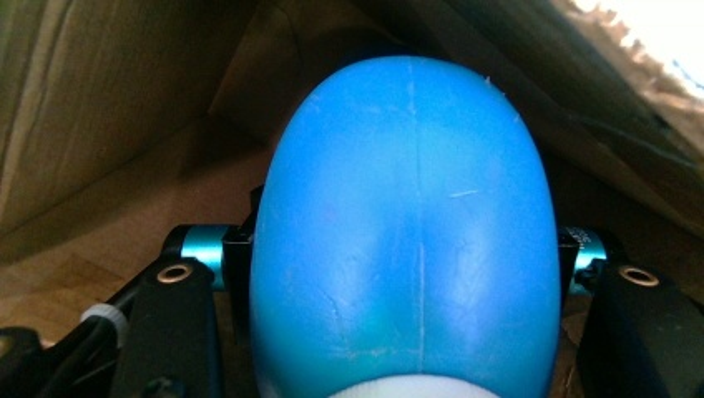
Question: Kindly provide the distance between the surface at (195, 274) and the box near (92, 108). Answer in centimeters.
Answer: 4.9 cm

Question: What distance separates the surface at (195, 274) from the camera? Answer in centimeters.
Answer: 7.1 cm

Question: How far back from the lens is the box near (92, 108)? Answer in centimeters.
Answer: 8.4 cm

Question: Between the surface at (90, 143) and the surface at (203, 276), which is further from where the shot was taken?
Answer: the surface at (90, 143)

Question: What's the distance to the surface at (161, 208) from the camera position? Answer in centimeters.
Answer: 11.5 cm

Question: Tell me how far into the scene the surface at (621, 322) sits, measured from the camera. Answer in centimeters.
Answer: 6.3 cm

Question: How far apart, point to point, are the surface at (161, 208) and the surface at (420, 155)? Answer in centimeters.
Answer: 8.9 cm

